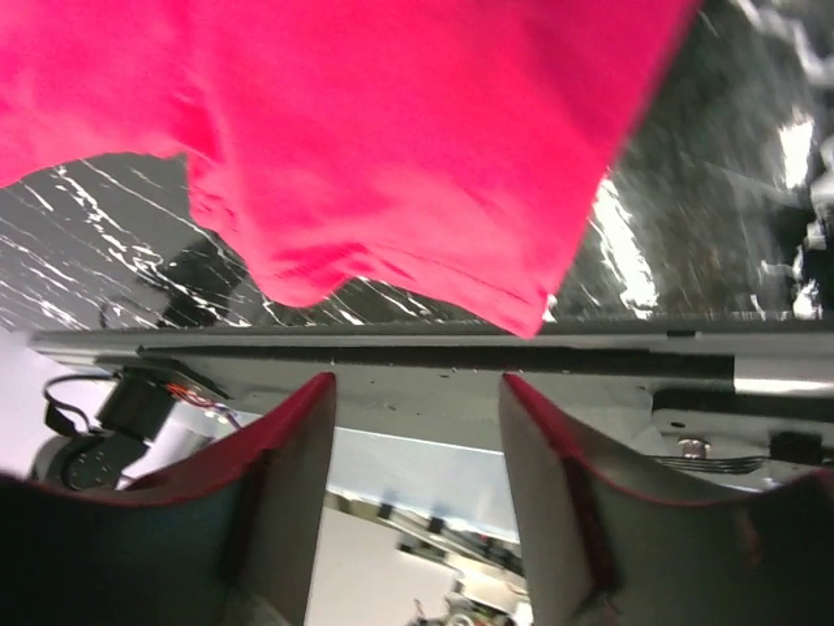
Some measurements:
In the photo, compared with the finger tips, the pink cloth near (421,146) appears higher.
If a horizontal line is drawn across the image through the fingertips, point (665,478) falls below it.
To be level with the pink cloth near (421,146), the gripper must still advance 4.4 cm.
